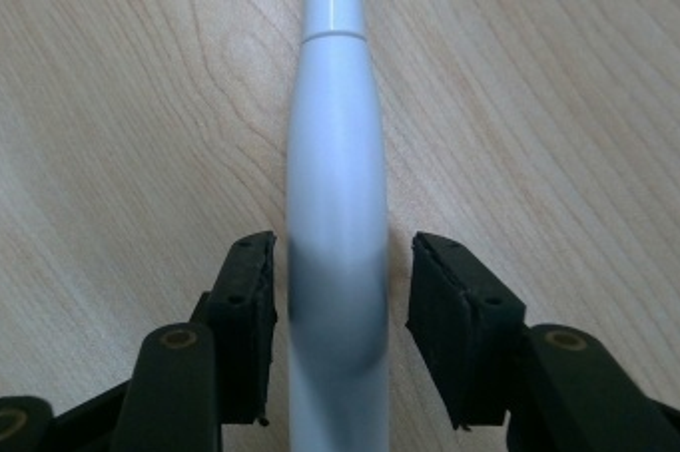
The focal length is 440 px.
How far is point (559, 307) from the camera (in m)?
0.120
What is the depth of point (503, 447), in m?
0.122
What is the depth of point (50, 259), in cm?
11.7
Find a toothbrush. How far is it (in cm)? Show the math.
Pixel: (334, 150)
Opposite edges: (290, 239), (385, 238)
Span in pixels = √((385 − 290)² + (239 − 238)²) = 95 px
Physical span ≈ 1.9 cm
Distance = focal length × physical span / span in pixels = 440 × 1.9 / 95 = 8.8 cm
